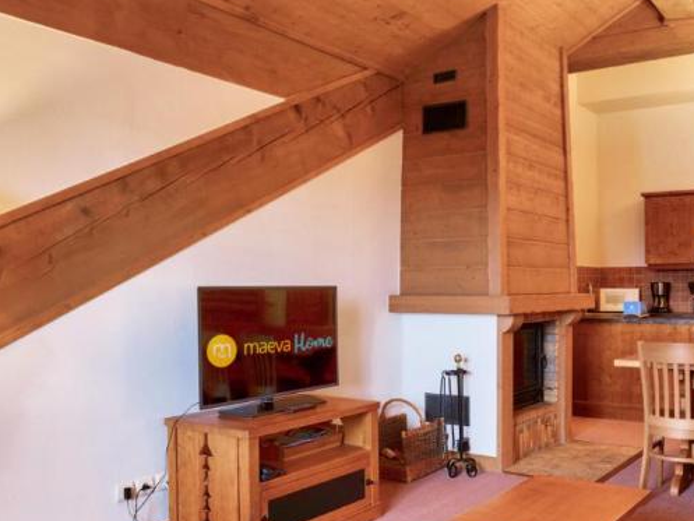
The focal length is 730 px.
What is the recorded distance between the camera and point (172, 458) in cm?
364

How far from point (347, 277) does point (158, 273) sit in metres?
1.46

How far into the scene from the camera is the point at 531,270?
203 inches

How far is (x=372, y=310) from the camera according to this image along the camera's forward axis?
201 inches

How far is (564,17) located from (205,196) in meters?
3.16

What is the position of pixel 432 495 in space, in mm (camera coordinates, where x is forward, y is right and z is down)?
(4365, 526, 1435)

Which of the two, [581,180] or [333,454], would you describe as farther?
[581,180]

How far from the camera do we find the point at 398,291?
5.34 m

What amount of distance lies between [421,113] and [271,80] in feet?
4.38

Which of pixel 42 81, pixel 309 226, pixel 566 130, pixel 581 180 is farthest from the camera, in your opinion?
pixel 581 180

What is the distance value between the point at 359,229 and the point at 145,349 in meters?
1.79

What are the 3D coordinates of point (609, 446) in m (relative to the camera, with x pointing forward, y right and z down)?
(5.38, 2.03, 1.44)

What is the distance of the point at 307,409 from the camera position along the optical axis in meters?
3.74

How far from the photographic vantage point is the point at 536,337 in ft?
18.9

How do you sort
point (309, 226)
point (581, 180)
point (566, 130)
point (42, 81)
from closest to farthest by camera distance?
point (42, 81) < point (309, 226) < point (566, 130) < point (581, 180)

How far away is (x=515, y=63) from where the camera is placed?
5.14m

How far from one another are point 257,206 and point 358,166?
99 centimetres

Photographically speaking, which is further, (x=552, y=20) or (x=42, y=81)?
(x=552, y=20)

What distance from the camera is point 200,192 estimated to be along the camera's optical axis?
395cm

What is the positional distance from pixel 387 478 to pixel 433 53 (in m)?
2.95

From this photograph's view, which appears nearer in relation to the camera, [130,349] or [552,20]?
[130,349]

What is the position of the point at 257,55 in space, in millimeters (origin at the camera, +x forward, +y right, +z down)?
(4230, -475, -1135)

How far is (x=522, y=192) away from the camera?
5.12 m
